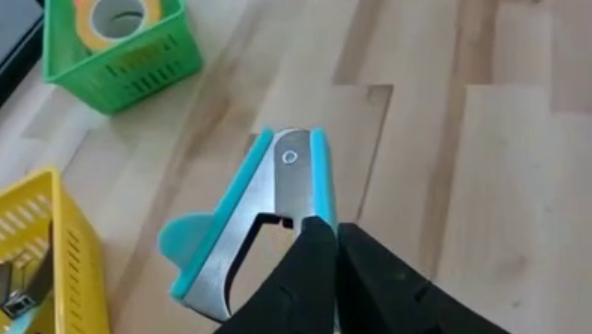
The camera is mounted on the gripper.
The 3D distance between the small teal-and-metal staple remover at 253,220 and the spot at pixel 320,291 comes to 6.3 cm.
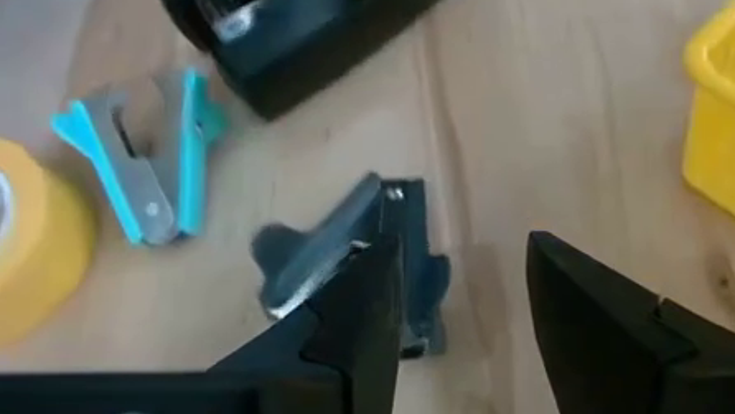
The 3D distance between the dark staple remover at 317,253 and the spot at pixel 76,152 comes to 11.1 cm.
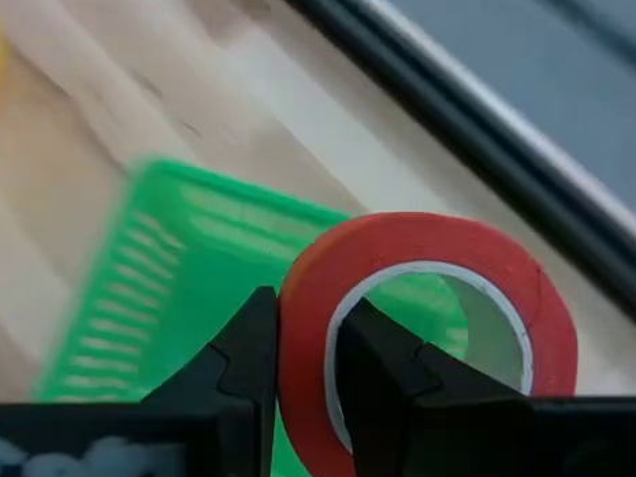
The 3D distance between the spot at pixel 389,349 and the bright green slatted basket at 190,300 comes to 14.4 cm.
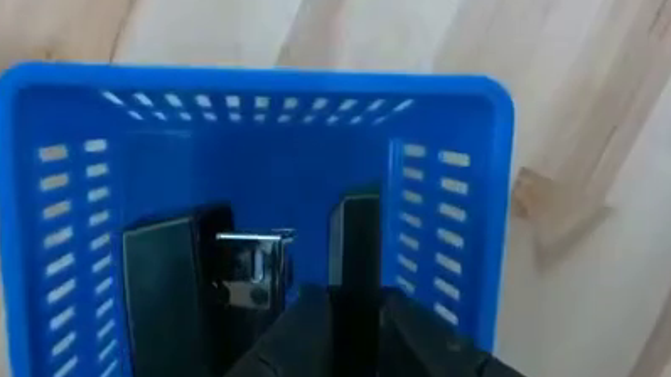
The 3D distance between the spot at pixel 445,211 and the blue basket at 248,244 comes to 5.9 cm.
